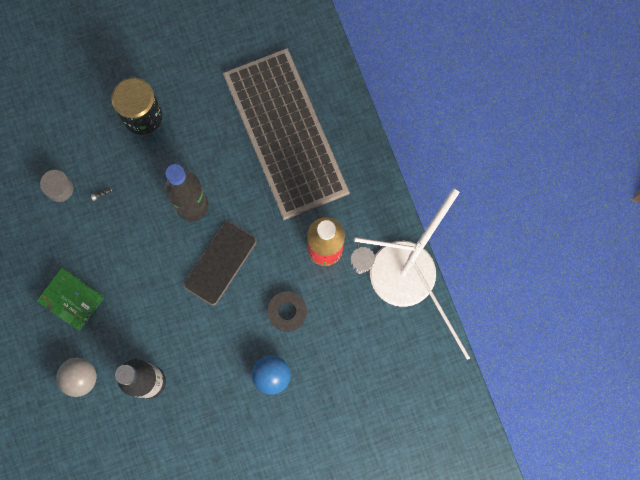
Tell me the distance from the camera to the keyboard located at (286, 134).
a. 3.47 meters b. 1.82 meters
Answer:
b
distance the keyboard located at (286, 134) and point (269, 149)
a. 0.17 meters b. 0.09 meters c. 0.04 meters d. 0.02 meters
Answer:
c
distance camera point (292, 66)
a. 3.63 meters b. 7.16 meters c. 1.84 meters
Answer:
c
What distance separates the bottle located at (185, 193) from the ball located at (76, 377)?
a. 0.37 meters b. 0.18 meters
Answer:
a
Which of the ball located at (76, 377) or point (423, 203) is the shorter distance from the camera?
a. point (423, 203) b. the ball located at (76, 377)
Answer:
b
Check which of point (559, 173) and point (20, 311) is farther from the camera.
a. point (559, 173) b. point (20, 311)
Answer:
a
Depth reading at the bottle located at (185, 193)?
a. 0.76 meters b. 1.64 meters
Answer:
b
How far away from the viewer does point (344, 22) sit?
a. 4.03 meters b. 2.86 meters c. 2.03 meters d. 1.45 meters
Answer:
b
